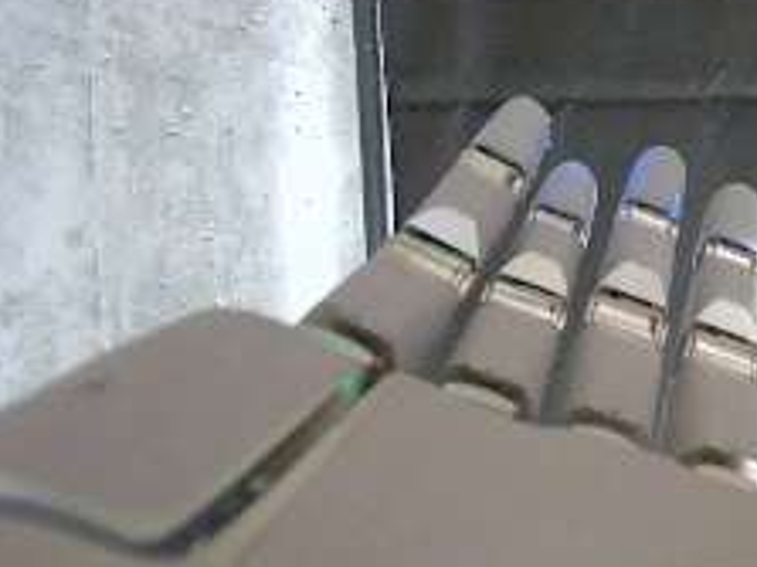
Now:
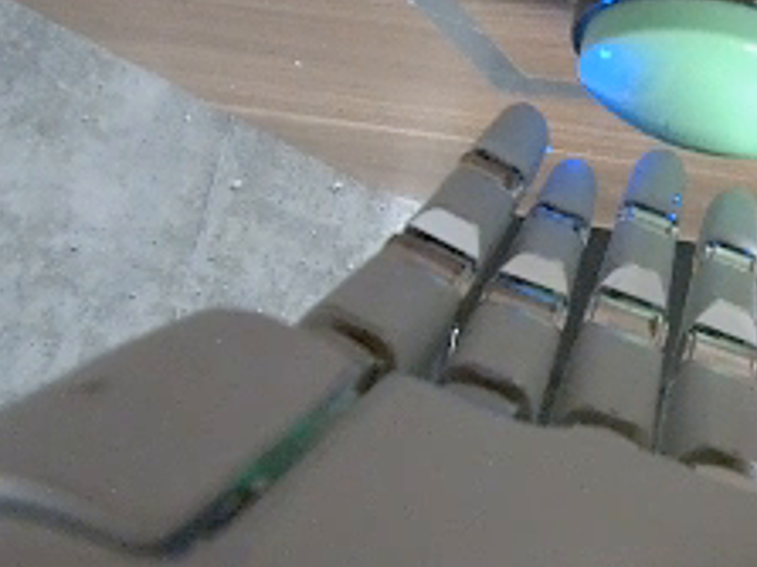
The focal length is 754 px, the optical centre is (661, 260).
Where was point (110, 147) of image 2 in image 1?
out of view
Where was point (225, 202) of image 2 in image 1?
out of view
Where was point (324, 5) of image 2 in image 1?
out of view
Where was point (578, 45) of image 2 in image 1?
out of view
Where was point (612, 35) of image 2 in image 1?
out of view
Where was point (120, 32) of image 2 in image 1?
out of view
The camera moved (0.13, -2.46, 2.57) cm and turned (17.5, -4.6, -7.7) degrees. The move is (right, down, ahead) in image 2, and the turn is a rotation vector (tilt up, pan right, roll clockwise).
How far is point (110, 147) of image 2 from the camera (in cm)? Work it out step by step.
Match in image 1: out of view, so can't triangulate
Estimated depth ≈ 38.0 cm
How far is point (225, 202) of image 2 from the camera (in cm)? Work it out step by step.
Match in image 1: out of view, so can't triangulate
Estimated depth ≈ 45.7 cm
